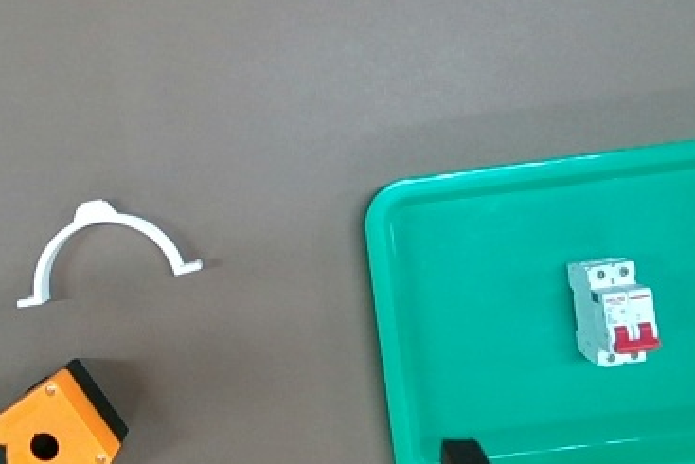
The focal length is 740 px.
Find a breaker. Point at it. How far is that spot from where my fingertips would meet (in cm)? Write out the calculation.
Where the fingertips would meet: pixel (225, 455), depth ≈ 16.4 cm
Breaker: pixel (616, 309), depth ≈ 52.8 cm
Ahead = object depth - fingertip depth = 52.8 - 16.4 = 36.4 cm
Right of the fingertips ≈ 25.9 cm
Down from the fingertips ≈ 2.8 cm
Total distance = √(ahead² + right² + down²) = √(36.4² + 25.9² + 2.8²) = 44.8 cm
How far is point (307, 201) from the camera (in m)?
0.597
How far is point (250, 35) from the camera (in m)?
0.591
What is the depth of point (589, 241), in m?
0.592
